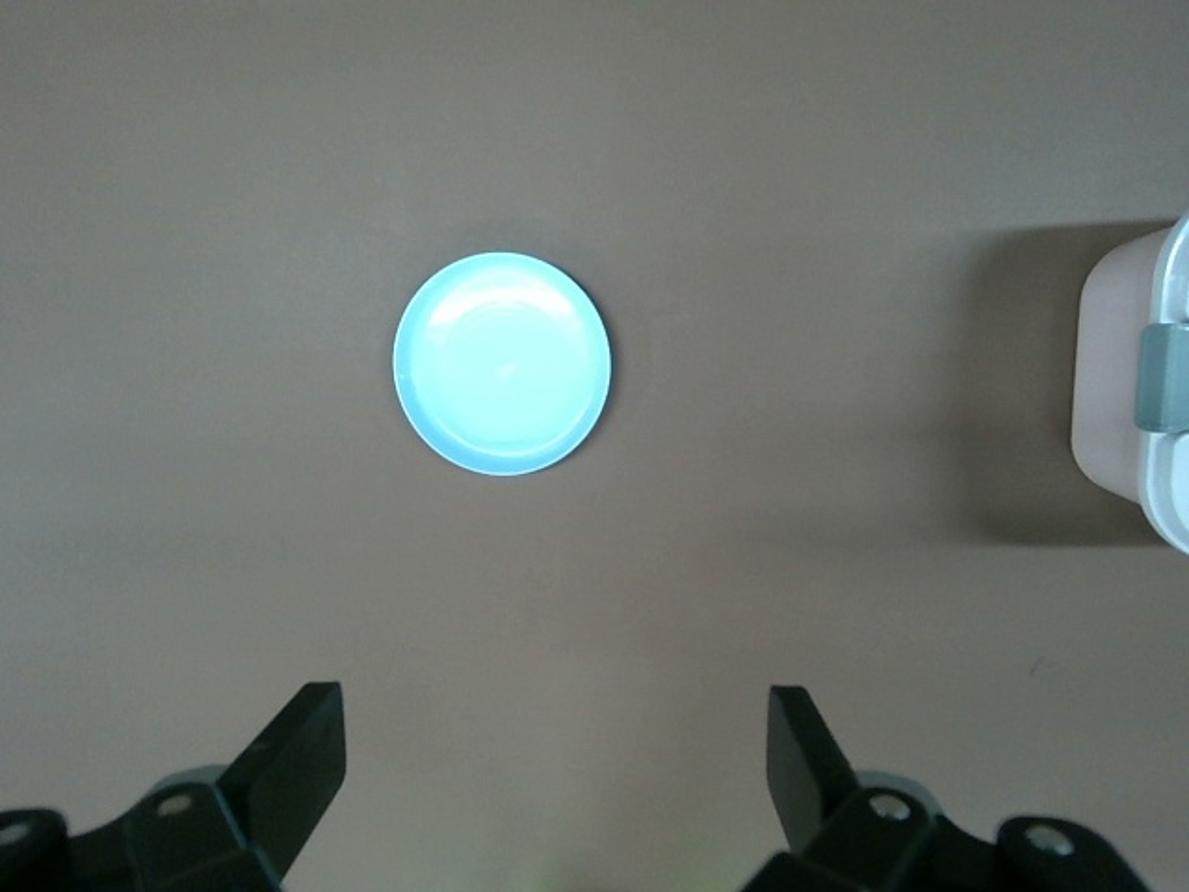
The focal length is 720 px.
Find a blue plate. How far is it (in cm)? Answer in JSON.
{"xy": [502, 354], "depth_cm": 61.3}
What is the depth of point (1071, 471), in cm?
58.6
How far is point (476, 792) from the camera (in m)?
0.69
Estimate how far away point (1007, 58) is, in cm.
54.4
